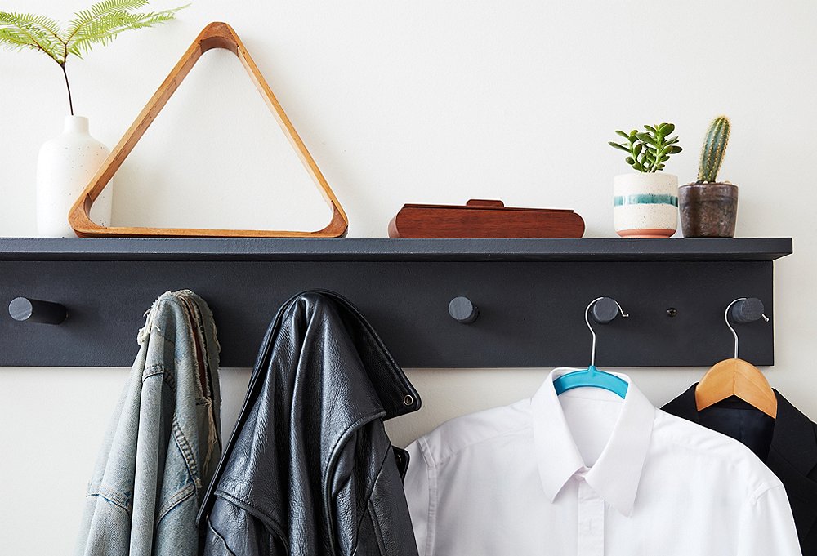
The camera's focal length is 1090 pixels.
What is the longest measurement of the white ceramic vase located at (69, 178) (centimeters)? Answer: 13.5cm
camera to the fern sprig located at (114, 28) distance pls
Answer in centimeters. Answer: 123.3cm
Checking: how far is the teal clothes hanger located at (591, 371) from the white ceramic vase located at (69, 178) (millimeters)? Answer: 612mm
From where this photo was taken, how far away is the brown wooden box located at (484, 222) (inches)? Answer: 45.8in
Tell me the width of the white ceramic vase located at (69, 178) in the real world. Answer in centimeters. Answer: 8.2cm
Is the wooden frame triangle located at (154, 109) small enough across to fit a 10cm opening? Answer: no
